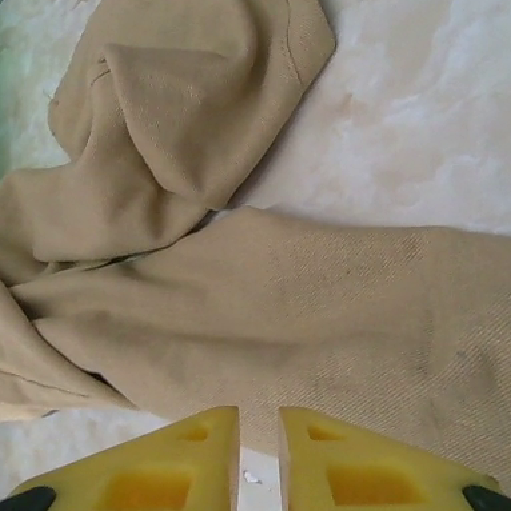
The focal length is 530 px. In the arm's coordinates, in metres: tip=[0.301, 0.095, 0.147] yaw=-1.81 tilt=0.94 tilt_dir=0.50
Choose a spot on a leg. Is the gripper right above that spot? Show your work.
Leg: at (363, 308)
Spot straight below the gripper: (496, 383)
Offset right in the picture: about -0.054 m
Offset up in the picture: about 0.028 m
Picture right, in the arm's axes = (cos(yaw), sin(yaw)) = (cos(-1.81), sin(-1.81)) = (-0.237, -0.972)
Picture up, in the arm's axes = (-sin(yaw), cos(yaw)) = (0.972, -0.237)
Move = offset right * picture right + offset up * picture up = -0.054 * (-0.237, -0.972) + 0.028 * (0.972, -0.237) = (0.040, 0.046) m
New position = tip + move = (0.301, 0.095) + (0.040, 0.046) = (0.341, 0.141) m
Length of the move = sqrt(0.040^2 + 0.046^2) = 0.061 m
Lined up (within 0.02 m)? 0.061 >= 0.02, so no
